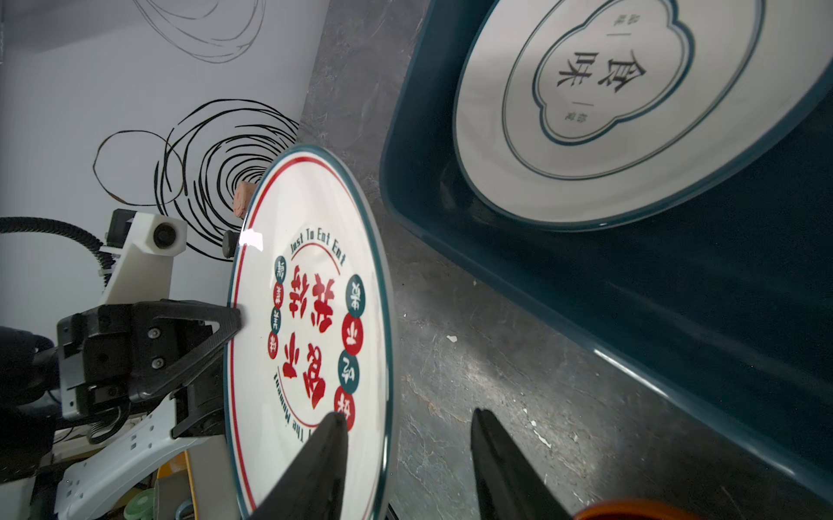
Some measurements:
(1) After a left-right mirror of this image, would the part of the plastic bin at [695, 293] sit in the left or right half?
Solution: left
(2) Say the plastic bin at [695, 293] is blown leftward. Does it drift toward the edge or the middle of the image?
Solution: the middle
